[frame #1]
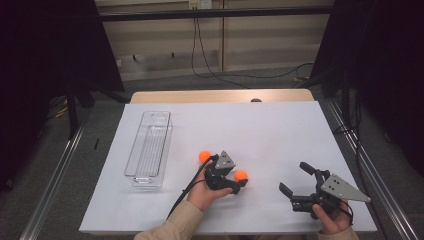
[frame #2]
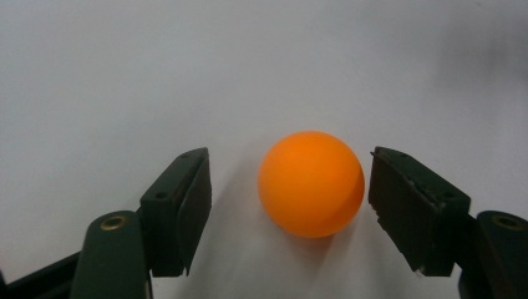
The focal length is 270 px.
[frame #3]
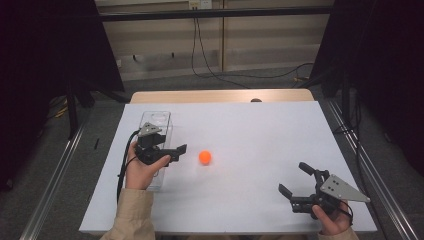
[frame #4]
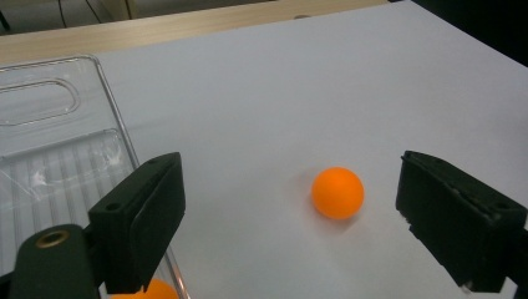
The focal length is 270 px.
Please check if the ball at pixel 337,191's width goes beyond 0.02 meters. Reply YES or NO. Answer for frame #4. YES.
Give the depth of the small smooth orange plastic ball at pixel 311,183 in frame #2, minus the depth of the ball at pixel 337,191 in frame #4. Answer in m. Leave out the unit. -0.108
